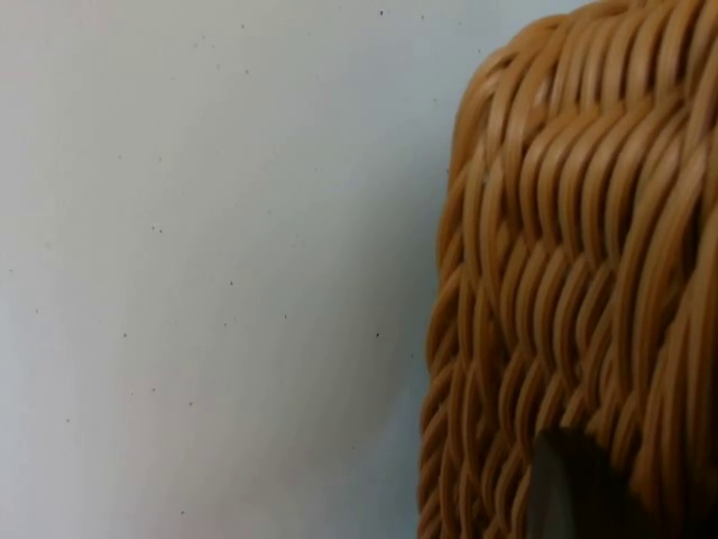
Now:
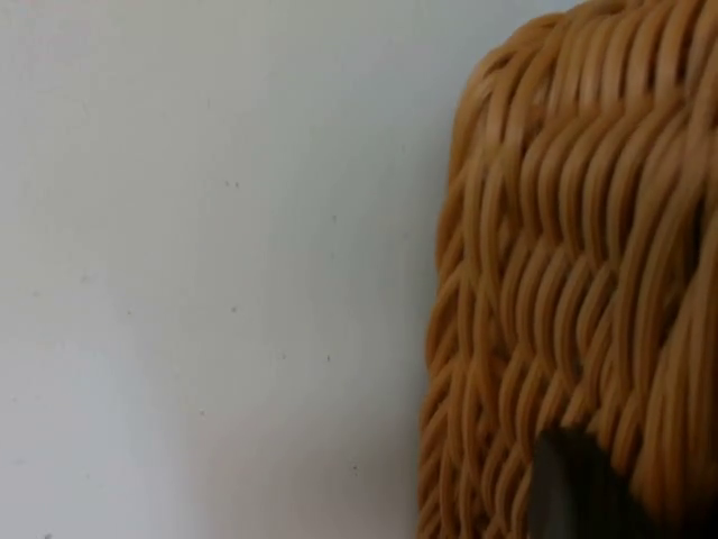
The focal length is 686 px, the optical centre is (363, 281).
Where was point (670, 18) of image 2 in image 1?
moved
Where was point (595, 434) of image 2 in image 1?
on the gripper
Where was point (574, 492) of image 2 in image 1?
on the gripper
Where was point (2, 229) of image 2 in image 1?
out of view
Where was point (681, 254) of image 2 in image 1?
moved
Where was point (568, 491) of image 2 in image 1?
on the gripper
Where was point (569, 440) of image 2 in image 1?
on the gripper
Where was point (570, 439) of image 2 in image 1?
on the gripper
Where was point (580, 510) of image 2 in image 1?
on the gripper
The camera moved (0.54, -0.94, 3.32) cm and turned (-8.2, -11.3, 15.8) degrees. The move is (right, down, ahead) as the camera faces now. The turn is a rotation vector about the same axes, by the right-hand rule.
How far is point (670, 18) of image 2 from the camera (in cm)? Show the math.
Same point in image 1: it moved, so can't triangulate
Estimated depth ≈ 11.0 cm
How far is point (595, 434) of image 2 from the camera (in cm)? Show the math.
Same point in image 1: it moves with the camera, so can't triangulate
Estimated depth ≈ 11.2 cm
